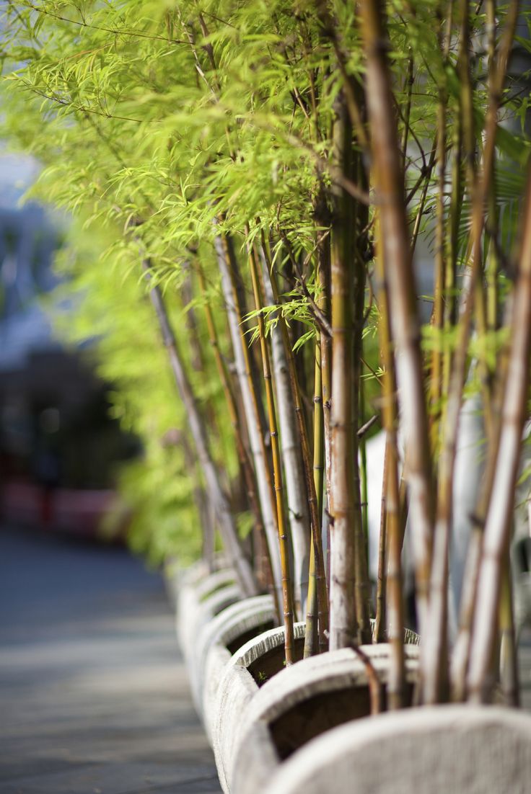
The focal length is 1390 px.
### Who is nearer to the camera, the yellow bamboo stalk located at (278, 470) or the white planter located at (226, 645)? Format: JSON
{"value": "yellow bamboo stalk"}

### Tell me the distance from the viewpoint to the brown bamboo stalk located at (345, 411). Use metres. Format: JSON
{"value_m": 3.19}

